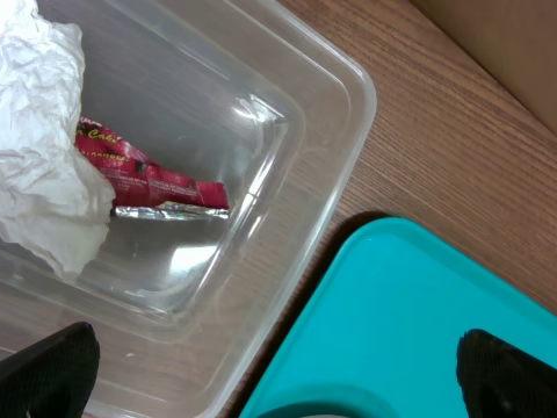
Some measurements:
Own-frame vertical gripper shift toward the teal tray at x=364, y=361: Down.
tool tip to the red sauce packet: 148 mm.
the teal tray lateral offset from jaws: 72 mm right.
